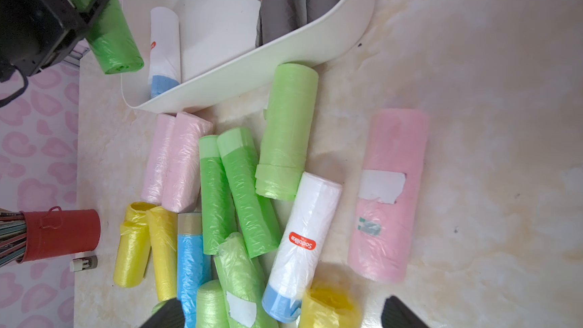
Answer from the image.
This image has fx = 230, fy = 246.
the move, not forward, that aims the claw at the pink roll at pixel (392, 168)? Right 0.089 m and up 0.017 m.
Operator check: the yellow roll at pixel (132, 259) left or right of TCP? Left.
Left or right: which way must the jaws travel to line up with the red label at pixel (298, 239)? Right.
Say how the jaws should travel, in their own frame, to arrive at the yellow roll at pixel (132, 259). Left 0.246 m, down 0.187 m and forward 0.219 m.
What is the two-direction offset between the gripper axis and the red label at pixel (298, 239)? Right 0.018 m and down 0.062 m.
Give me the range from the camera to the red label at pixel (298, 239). 0.228 m.
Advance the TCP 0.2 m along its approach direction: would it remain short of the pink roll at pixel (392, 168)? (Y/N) N.
